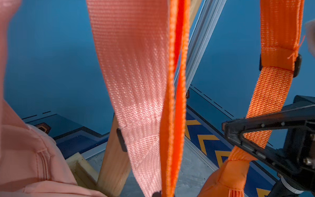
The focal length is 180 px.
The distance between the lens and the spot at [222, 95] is 577 millimetres.
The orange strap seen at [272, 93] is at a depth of 161 millimetres.
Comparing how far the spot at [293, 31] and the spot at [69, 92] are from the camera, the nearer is the spot at [293, 31].
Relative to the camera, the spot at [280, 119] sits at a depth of 151 millimetres.
